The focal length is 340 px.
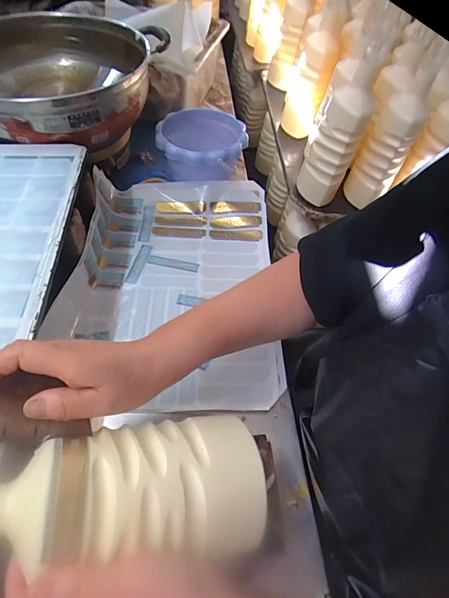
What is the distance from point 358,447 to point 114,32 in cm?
76.0

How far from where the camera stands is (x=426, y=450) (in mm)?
226

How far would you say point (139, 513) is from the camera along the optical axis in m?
0.232

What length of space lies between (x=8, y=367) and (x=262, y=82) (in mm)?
1126

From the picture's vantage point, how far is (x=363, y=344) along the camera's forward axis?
0.933ft

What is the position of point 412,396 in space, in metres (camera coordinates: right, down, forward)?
(0.134, 0.069, 0.239)

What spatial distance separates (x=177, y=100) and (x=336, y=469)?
0.749 meters

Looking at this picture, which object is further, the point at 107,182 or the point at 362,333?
the point at 107,182

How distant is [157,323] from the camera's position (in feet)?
1.615

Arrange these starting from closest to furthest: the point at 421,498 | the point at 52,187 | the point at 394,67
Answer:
1. the point at 421,498
2. the point at 52,187
3. the point at 394,67

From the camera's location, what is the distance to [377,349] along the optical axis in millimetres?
269

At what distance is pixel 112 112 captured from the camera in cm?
50.3

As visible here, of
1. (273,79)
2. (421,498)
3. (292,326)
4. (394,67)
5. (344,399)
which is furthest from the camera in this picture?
(273,79)

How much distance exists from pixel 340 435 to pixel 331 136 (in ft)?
1.467

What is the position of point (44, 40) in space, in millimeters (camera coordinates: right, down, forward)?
(-346, -496, 647)

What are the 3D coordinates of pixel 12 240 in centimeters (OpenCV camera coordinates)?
(-24.7, -6.8, 39.3)

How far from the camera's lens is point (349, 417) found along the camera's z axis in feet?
0.926

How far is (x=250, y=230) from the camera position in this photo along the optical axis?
0.600 meters

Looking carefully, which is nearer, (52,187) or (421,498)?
(421,498)

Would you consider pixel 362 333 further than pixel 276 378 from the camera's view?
No

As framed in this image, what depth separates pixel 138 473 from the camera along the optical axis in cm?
24.5

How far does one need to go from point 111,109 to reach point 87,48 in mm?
260

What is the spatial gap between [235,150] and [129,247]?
0.244m
